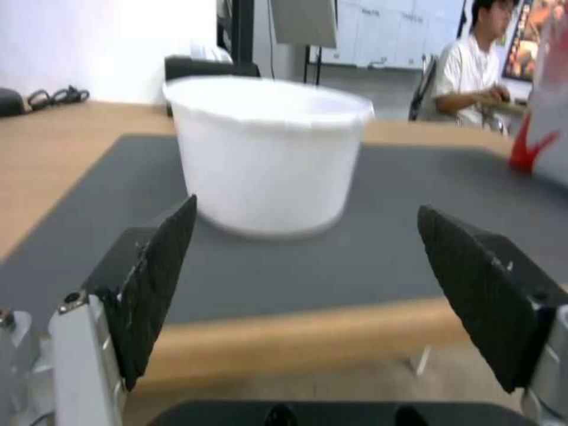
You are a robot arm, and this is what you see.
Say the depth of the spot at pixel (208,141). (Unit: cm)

It's 26.1 cm away.

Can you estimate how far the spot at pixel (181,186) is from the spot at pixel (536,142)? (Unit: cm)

roughly 63.9 cm

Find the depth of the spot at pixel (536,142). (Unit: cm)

Roughly 54.3 cm.

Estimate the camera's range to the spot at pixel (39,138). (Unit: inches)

Somewhere near 18.7 in.

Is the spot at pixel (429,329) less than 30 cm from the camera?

Yes

